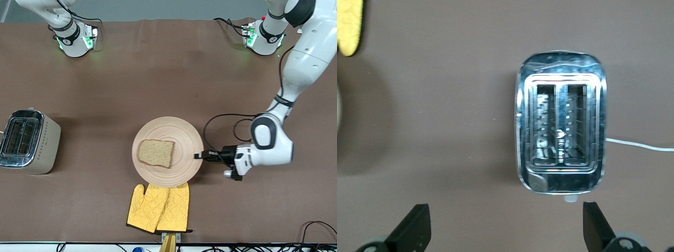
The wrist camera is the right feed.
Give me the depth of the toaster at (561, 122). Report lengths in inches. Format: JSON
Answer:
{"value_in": 17.3}
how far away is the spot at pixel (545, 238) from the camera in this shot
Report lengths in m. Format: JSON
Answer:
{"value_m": 0.649}
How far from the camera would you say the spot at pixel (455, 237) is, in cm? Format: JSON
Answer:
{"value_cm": 67.0}
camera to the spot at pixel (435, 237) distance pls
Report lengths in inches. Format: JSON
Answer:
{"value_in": 26.6}
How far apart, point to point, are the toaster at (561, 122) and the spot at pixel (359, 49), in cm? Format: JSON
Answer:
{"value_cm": 53.2}
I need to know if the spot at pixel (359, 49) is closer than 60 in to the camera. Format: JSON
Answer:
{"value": true}
